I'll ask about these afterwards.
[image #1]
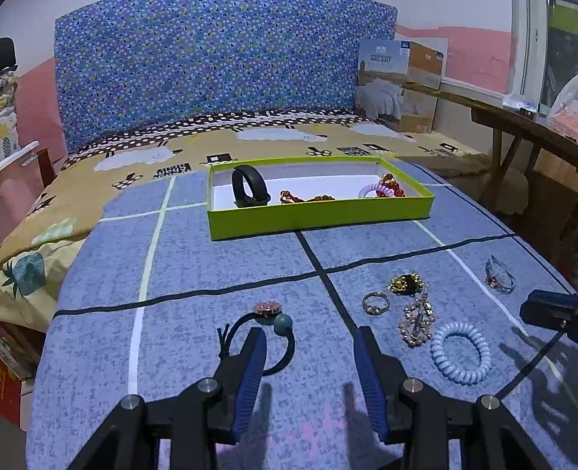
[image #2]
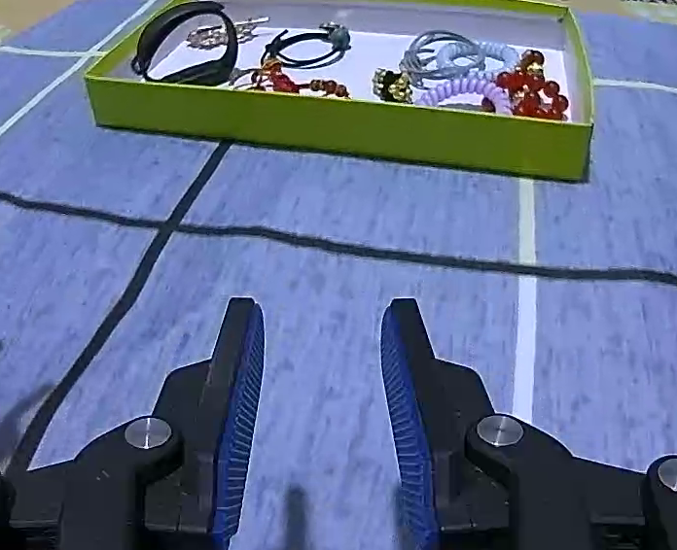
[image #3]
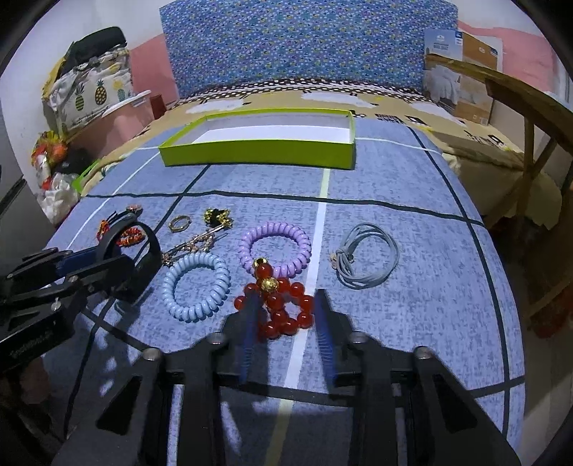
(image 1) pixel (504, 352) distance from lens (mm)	149
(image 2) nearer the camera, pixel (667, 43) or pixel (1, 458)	pixel (1, 458)
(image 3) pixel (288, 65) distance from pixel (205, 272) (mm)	1424
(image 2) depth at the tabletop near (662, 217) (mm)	252
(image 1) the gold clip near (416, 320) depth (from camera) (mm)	181
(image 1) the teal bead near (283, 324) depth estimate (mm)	174
